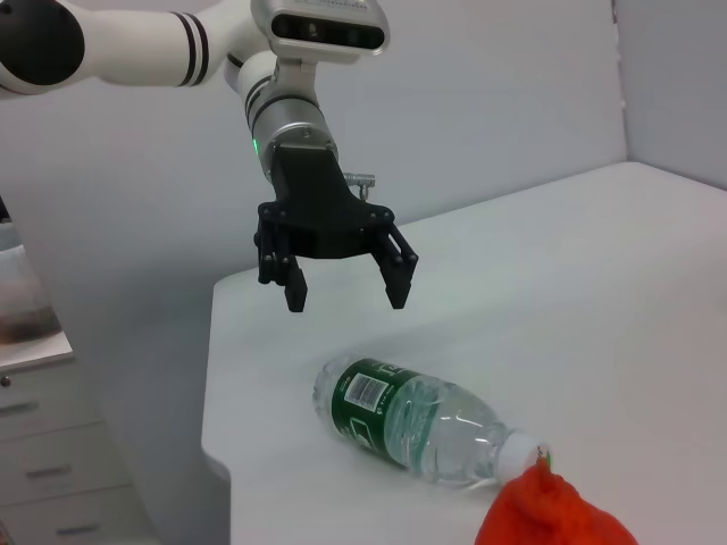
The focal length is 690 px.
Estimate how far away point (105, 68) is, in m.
0.492
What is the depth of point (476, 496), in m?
0.423
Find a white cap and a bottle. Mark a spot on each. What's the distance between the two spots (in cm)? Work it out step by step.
White cap: at (520, 451), depth ≈ 39.1 cm
Bottle: at (420, 420), depth ≈ 42.9 cm
Offset across the image ≈ 5.4 cm
Depth offset = 42.9 − 39.1 = 3.8 cm
Straight-line distance = √(offset across the image² + depth offset²) = √(5.4² + 3.8²) = 6.6 cm
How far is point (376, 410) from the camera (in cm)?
44.6
